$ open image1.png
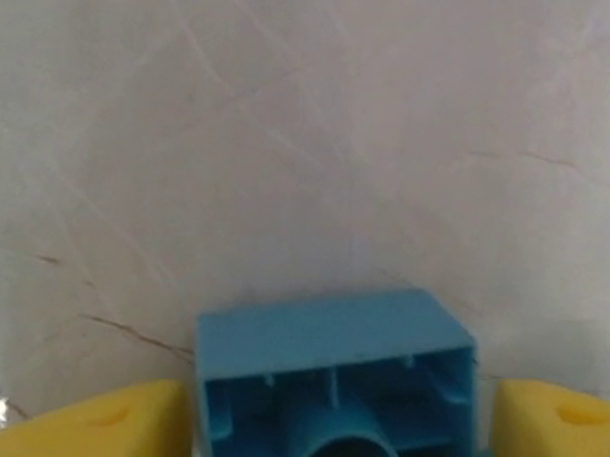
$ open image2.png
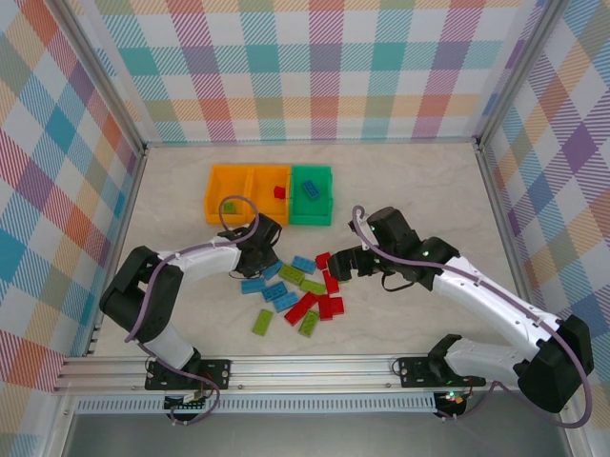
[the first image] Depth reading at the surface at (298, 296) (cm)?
~10.2cm
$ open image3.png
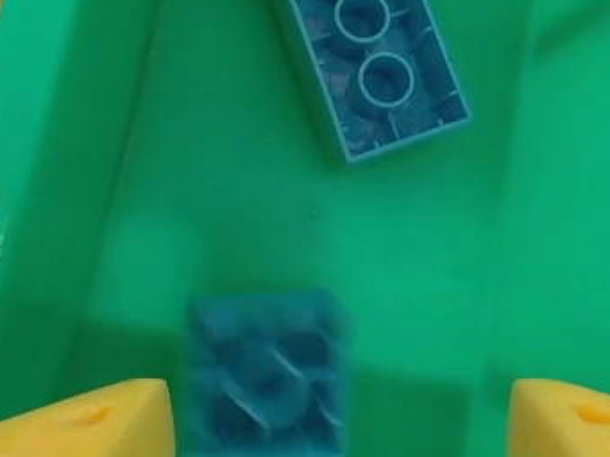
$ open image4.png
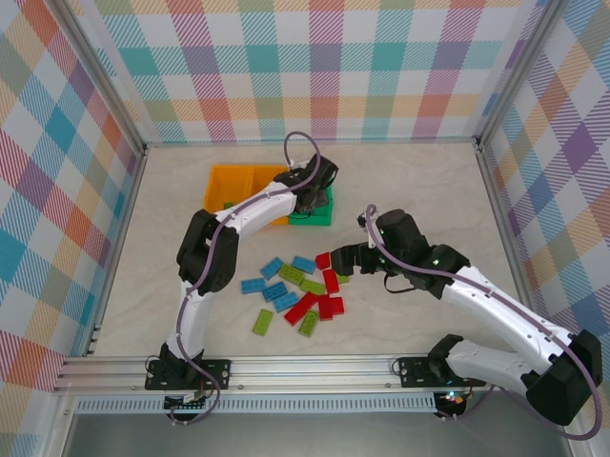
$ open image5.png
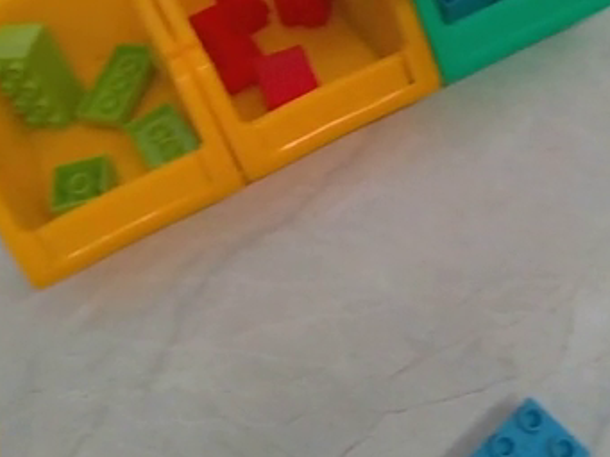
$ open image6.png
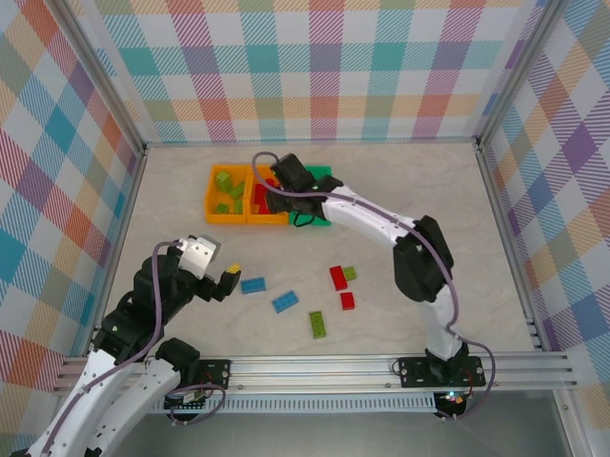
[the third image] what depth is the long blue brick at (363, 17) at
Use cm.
~16.2cm
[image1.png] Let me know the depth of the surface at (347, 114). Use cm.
~9.7cm
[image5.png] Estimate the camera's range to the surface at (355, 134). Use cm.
~41.0cm
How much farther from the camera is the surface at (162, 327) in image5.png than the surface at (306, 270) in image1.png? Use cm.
26.9cm
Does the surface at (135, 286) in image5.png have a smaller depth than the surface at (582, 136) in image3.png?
no
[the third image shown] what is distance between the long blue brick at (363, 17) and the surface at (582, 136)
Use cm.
~5.7cm
